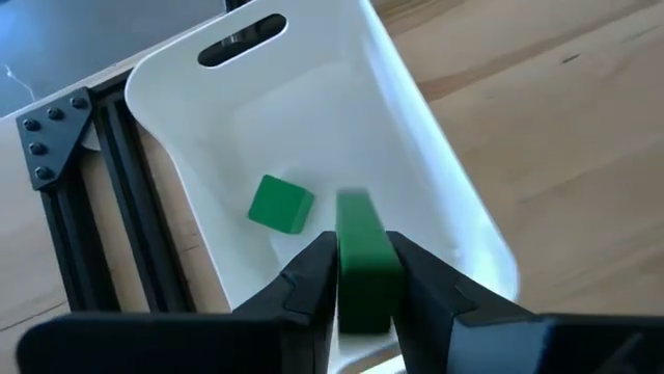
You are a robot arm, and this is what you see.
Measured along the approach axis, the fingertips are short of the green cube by 10 cm.
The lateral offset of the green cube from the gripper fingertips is 4 cm to the left.
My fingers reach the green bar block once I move 0 cm to the left, 1 cm up and 2 cm back.
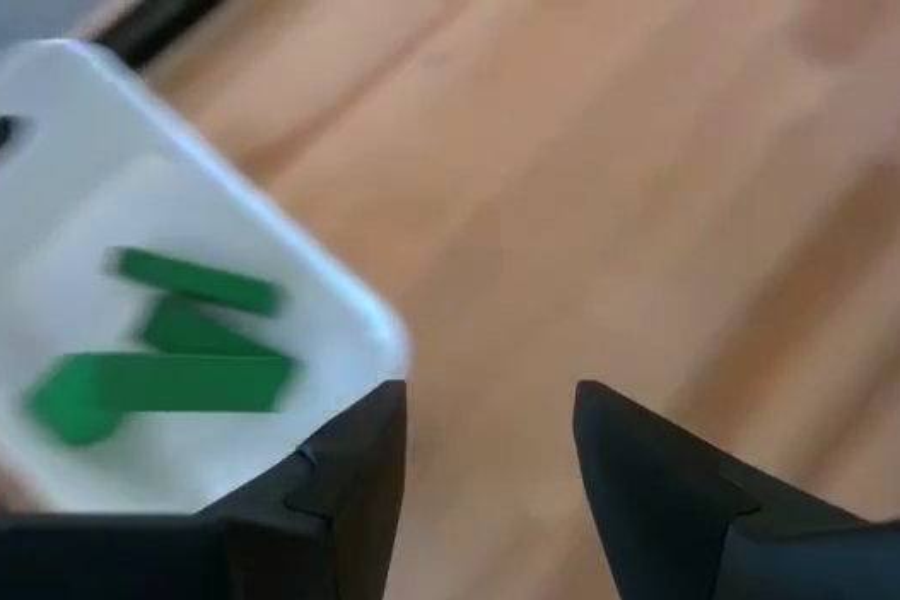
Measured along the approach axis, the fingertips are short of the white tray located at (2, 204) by 15 cm.
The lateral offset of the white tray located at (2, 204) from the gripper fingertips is 21 cm to the left.
